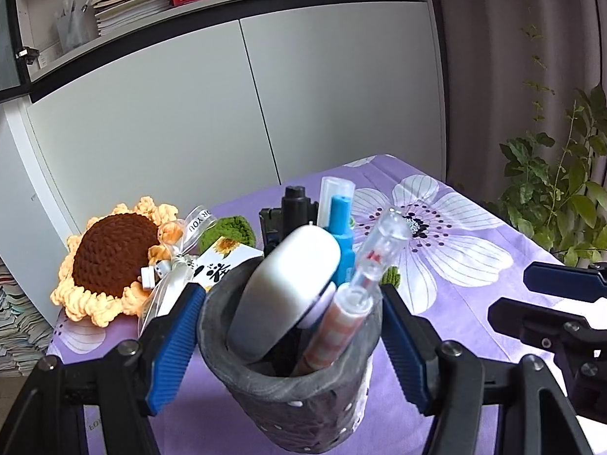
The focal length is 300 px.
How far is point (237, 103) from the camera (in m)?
0.604
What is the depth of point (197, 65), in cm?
54.2
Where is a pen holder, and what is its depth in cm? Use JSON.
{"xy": [292, 386], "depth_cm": 7.9}
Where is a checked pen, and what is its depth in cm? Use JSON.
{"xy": [332, 332], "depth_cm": 7.3}
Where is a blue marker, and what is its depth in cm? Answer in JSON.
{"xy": [341, 234], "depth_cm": 8.4}
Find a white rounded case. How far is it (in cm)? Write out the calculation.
Pixel: (288, 288)
Edges: (254, 272), (306, 313)
Apparent size = √((306 - 254)² + (313 - 272)²) = 66 px
Real size ≈ 1.6 cm
Distance = focal length × real size / apparent size = 300 × 1.6 / 66 = 7.3 cm
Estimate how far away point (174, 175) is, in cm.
62.6
